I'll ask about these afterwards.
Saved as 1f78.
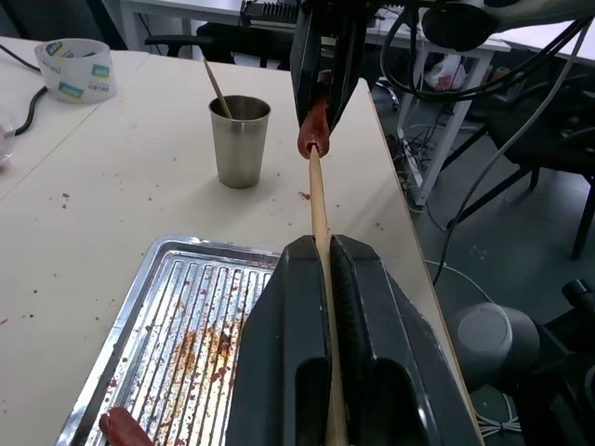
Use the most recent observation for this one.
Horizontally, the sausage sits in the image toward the left.
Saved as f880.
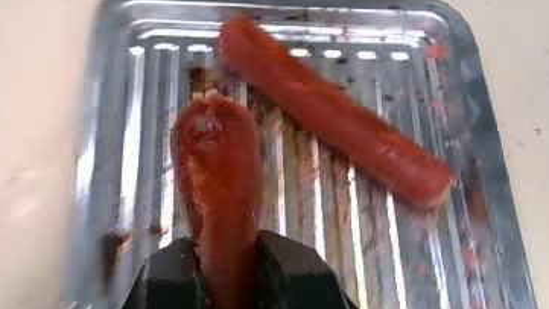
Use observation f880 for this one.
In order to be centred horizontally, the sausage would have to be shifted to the left.
